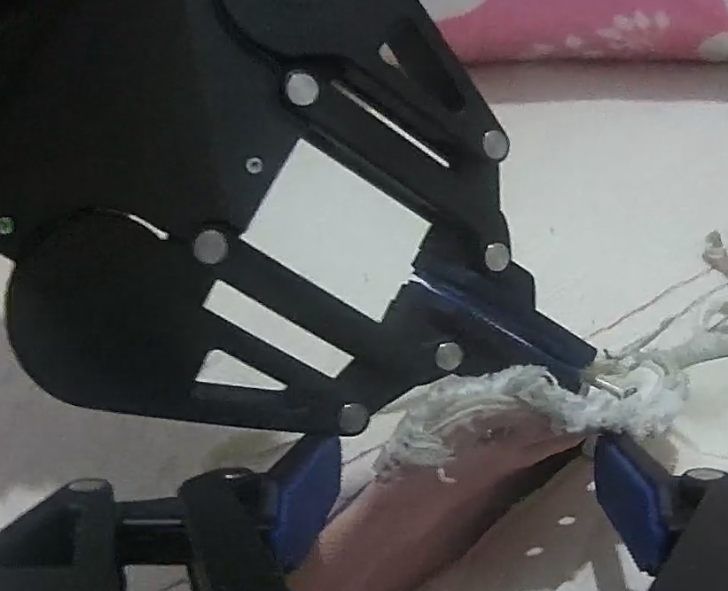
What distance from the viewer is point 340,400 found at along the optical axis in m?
0.15

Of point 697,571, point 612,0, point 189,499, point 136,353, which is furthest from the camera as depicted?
point 612,0

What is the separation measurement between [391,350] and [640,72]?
0.46 meters

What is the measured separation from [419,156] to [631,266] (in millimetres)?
226

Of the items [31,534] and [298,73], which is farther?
[298,73]

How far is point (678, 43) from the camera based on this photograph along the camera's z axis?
0.47 meters

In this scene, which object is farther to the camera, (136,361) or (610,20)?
(610,20)

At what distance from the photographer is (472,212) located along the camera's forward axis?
0.519 ft

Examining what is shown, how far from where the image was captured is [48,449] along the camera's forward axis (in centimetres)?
29.9

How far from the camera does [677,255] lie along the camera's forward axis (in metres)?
0.34

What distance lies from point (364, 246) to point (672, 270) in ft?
0.58

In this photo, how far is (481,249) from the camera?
0.16 m

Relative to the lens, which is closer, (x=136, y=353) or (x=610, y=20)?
(x=136, y=353)

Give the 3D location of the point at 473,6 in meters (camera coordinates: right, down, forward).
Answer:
(0.081, -0.229, 0.481)

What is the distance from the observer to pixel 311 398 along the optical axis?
0.15 meters

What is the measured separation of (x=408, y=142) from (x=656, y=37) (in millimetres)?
424

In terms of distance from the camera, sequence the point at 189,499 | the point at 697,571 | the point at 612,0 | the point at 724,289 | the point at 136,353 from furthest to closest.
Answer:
the point at 612,0
the point at 724,289
the point at 136,353
the point at 189,499
the point at 697,571

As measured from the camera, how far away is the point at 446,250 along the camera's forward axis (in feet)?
0.54

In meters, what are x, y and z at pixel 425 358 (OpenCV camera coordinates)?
(0.015, 0.015, 0.157)

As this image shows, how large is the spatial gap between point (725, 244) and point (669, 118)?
6.01 inches

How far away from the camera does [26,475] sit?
0.946 ft

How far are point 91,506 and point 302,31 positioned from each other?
10.2 centimetres

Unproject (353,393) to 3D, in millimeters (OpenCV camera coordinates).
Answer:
(-3, 23, 153)
